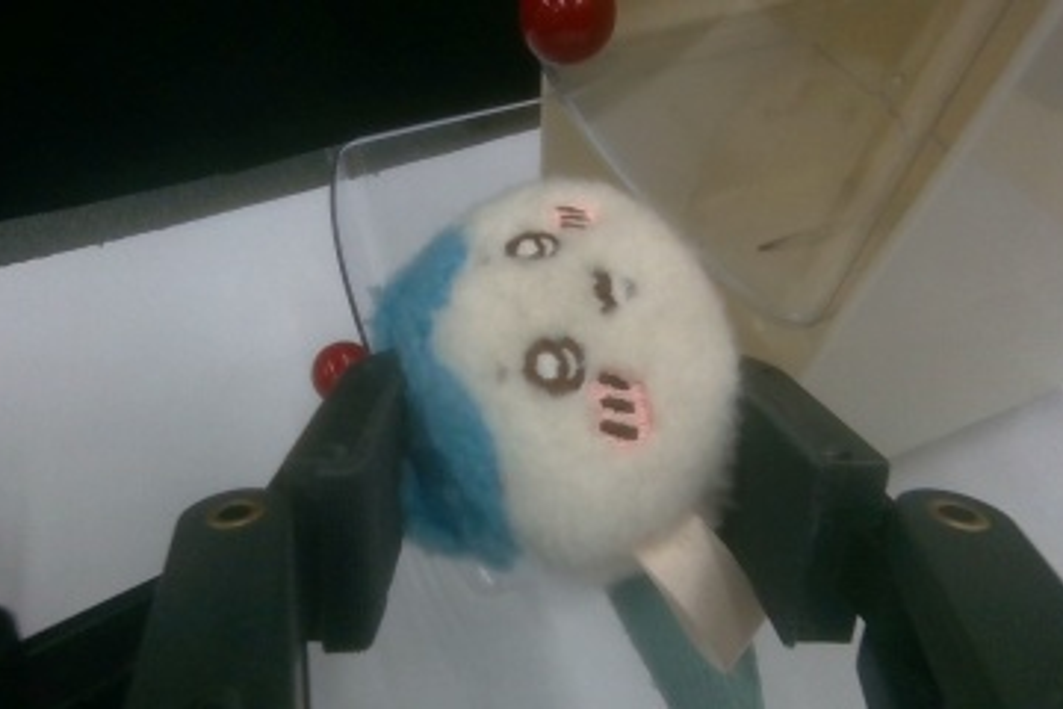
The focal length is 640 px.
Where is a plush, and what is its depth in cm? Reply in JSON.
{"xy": [571, 412], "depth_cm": 7.2}
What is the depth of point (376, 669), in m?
0.18
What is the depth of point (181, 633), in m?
0.05
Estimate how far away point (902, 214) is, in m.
0.09
